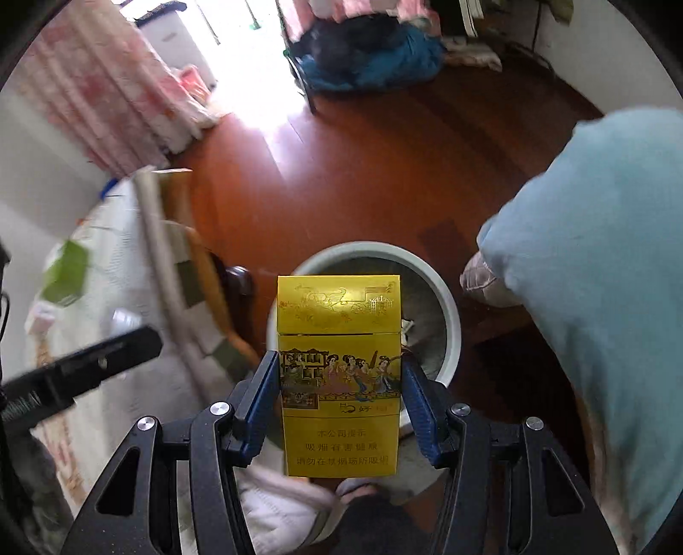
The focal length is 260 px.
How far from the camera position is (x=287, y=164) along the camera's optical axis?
31.57 inches

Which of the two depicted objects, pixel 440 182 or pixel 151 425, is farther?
pixel 440 182

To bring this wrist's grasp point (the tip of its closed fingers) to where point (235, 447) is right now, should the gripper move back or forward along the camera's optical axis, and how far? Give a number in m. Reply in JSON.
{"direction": "back", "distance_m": 0.064}

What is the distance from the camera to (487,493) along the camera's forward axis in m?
0.044

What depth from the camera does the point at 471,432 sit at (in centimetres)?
6.3

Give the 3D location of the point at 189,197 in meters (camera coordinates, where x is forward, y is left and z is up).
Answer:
(0.869, 0.583, 0.363)

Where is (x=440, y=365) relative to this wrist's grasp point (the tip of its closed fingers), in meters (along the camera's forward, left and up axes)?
(0.186, -0.130, -0.061)

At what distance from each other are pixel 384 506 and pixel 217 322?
429 millimetres

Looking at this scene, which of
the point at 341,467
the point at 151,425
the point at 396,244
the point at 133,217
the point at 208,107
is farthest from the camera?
the point at 208,107

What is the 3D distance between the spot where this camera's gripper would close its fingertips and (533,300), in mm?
139

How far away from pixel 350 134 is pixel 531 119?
2.564ft

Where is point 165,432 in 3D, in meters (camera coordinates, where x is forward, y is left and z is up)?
(0.066, 0.059, -0.048)

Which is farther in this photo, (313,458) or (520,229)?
(520,229)

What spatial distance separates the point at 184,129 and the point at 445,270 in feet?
4.130

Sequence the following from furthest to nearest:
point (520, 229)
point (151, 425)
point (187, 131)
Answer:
1. point (187, 131)
2. point (520, 229)
3. point (151, 425)

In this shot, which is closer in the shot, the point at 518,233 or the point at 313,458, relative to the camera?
the point at 313,458

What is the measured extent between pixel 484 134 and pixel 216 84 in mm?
1652

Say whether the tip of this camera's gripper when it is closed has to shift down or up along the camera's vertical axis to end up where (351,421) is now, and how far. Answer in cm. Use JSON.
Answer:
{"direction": "down", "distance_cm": 2.4}

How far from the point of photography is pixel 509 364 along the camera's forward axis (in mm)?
509

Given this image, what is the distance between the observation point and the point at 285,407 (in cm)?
11.4

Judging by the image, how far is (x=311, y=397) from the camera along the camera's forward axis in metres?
0.114

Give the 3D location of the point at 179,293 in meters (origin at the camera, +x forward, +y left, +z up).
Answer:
(0.327, 0.227, -0.006)

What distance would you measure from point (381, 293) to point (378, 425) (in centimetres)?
6.3

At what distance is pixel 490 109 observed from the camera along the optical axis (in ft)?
2.427

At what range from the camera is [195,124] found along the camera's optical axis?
3.049ft

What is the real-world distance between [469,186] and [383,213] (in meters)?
0.278

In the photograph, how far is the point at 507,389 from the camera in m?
0.494
